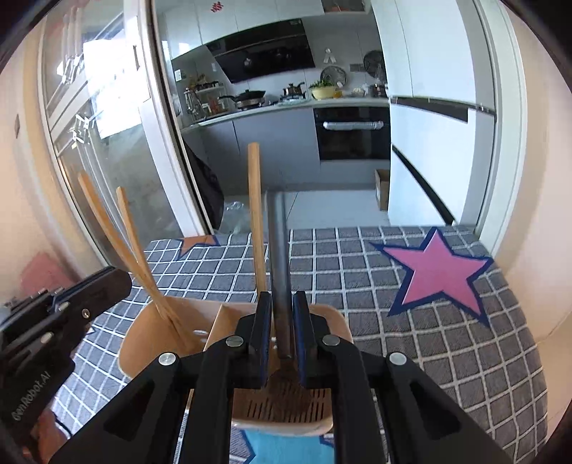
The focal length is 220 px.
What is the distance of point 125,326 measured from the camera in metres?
0.30

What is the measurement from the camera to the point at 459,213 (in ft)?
1.26

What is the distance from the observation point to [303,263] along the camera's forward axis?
35.4 centimetres

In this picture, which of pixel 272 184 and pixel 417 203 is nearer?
pixel 417 203

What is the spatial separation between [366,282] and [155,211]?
2.148ft

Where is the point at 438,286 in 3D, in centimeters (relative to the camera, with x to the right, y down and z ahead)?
(23.2, 6.3, 25.6)

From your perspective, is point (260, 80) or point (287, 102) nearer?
point (287, 102)

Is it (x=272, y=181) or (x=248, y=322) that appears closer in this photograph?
(x=248, y=322)

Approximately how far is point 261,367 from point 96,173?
0.71 metres

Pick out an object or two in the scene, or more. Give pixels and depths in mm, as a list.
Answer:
- pink star (439, 271): 277 mm
- tan utensil holder (339, 324): 120 mm
- single wooden stick (257, 213): 135 mm

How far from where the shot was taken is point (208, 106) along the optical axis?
1.87 m

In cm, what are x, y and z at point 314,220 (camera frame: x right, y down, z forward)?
(23.8, -15.9, 149.5)

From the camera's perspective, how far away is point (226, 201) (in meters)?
1.97

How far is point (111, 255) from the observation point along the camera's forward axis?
78.1 centimetres

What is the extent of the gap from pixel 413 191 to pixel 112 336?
1.03 meters

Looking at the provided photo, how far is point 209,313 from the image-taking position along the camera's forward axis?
0.505 feet

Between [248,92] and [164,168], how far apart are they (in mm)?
1727

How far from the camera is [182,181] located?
40.5 cm
